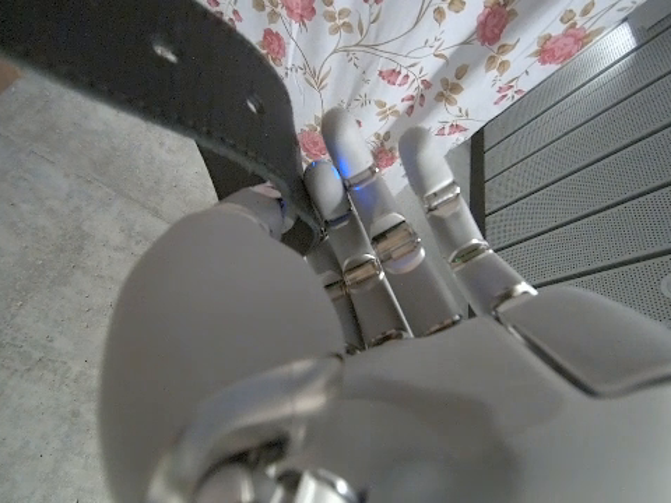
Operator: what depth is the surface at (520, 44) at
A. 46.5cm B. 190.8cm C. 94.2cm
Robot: A
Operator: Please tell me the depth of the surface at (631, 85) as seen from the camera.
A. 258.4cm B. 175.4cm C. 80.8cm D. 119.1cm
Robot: D
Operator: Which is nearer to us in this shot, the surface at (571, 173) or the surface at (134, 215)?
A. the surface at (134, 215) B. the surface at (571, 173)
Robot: A
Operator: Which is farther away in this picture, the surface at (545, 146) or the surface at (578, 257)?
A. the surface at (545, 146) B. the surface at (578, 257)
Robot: A
